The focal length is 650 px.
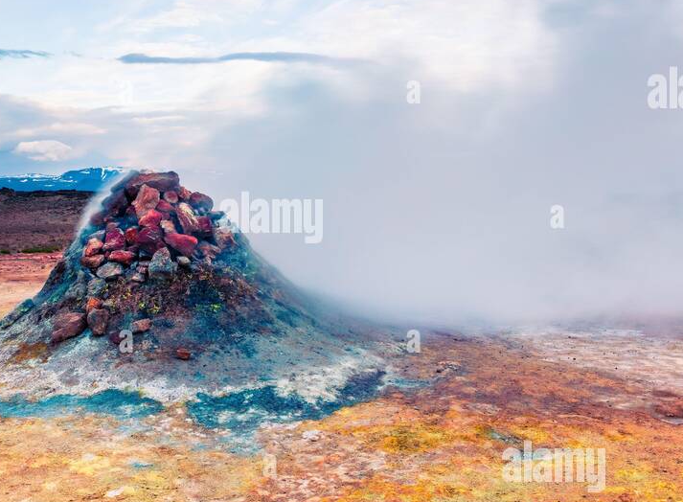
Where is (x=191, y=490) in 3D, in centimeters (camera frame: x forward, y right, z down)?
(714, -169, 269)

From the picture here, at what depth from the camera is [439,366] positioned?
1235 cm

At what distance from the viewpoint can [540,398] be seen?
10.7m

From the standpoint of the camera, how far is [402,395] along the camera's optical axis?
34.8ft

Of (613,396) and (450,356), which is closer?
(613,396)

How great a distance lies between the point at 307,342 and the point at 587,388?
478 centimetres

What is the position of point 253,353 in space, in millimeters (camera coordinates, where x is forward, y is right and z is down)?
(11057, -1521, 1767)

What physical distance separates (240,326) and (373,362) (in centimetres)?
254

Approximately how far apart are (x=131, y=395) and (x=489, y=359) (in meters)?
6.85

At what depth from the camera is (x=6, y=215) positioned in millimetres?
53850

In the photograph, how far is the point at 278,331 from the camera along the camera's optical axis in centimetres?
1196

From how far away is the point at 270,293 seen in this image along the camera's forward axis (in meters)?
13.0

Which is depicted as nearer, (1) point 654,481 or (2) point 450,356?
(1) point 654,481

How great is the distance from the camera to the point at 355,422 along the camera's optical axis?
9.38 meters

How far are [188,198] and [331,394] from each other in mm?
5547

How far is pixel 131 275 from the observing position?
38.4ft

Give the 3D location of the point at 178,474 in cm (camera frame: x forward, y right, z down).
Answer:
(754, -193, 265)

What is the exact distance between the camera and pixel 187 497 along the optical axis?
6.97 metres

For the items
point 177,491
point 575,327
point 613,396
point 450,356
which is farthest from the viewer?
point 575,327

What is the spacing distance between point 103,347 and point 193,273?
218 cm

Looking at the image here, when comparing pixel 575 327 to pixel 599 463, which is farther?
pixel 575 327

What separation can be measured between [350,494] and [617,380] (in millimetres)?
6532

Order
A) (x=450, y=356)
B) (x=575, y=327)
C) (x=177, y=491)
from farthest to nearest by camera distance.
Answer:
(x=575, y=327) > (x=450, y=356) > (x=177, y=491)
